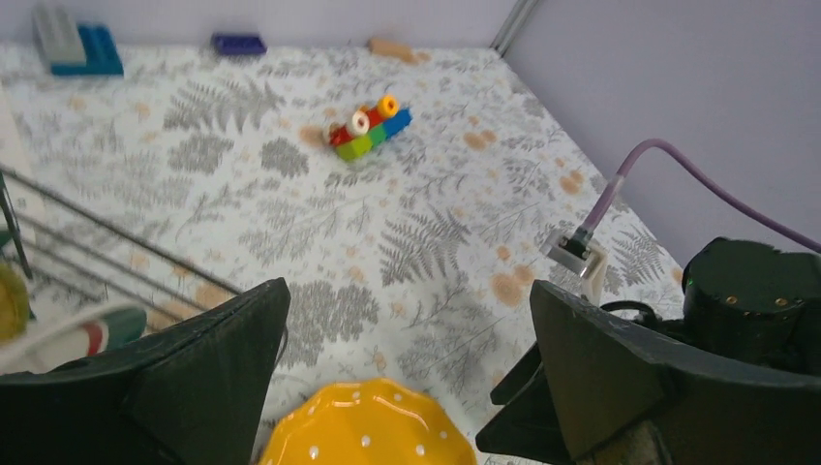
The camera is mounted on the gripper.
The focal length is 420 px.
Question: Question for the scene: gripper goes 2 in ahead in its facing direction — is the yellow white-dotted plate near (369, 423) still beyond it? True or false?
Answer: false

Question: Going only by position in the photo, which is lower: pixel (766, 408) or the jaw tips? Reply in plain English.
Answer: In the photo, pixel (766, 408) appears lower than the jaw tips.

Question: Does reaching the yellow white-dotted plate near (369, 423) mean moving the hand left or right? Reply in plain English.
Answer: Horizontally, the yellow white-dotted plate near (369, 423) is offset from the gripper to the left.

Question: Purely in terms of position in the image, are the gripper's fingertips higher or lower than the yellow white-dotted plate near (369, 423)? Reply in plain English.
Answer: In the image, the gripper's fingertips appear higher than the yellow white-dotted plate near (369, 423).

